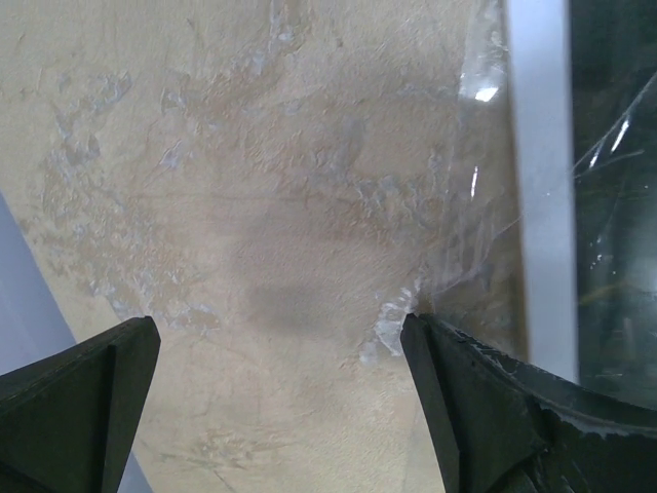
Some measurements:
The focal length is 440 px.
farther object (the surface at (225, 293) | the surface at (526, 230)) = The surface at (225, 293)
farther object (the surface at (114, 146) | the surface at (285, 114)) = The surface at (114, 146)
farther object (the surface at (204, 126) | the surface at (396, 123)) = The surface at (204, 126)
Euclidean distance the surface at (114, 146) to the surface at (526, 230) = 6.3 in
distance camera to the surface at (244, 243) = 6.8 in
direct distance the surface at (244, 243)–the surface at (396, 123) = 3.0 in
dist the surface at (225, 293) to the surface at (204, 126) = 2.7 in
